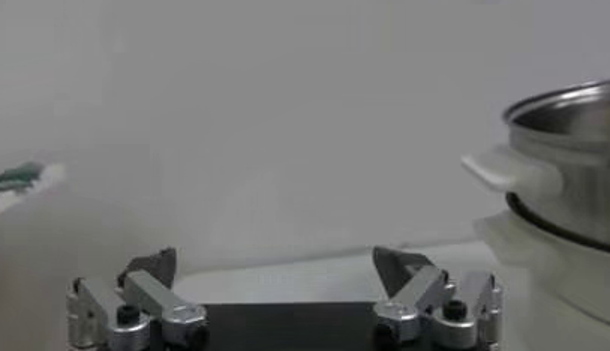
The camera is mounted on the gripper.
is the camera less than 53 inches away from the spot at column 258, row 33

yes

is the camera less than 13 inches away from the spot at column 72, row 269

no

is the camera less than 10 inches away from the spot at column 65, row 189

no

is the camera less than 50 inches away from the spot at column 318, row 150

yes

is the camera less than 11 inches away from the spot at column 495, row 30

no

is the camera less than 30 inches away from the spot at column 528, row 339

yes

